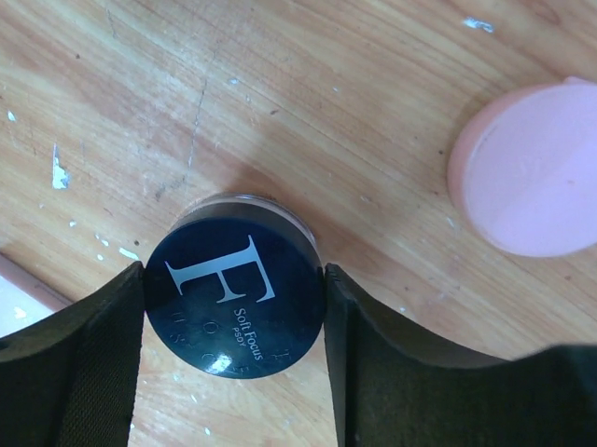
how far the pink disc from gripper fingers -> 4 in.
